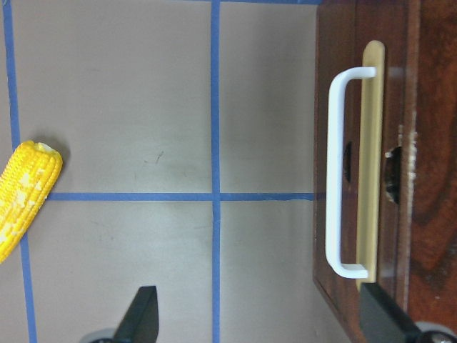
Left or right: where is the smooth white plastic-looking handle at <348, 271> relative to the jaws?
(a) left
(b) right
(b) right
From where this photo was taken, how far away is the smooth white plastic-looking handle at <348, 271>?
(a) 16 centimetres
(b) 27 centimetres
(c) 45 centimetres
(b) 27 centimetres
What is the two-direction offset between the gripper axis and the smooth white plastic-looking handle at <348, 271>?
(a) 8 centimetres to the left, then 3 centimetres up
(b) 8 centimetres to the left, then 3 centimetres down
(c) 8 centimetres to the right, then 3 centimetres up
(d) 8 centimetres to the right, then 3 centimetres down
(d) 8 centimetres to the right, then 3 centimetres down
